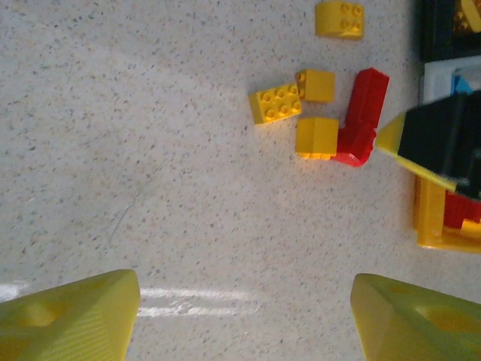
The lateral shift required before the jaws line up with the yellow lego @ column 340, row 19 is one hundred millimetres right.
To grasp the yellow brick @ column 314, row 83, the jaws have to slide right.
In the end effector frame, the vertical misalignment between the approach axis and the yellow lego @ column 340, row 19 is eighty-five millimetres up.
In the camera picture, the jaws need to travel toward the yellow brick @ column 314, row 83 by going up.
